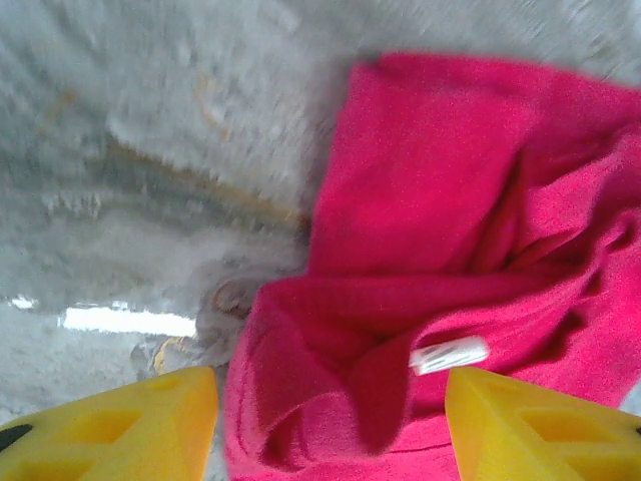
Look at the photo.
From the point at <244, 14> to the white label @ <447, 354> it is 5 inches.
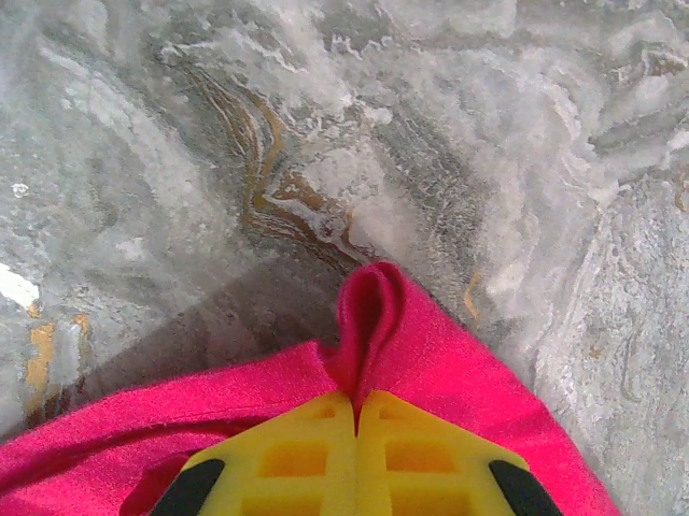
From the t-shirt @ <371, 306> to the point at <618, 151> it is 4 inches.
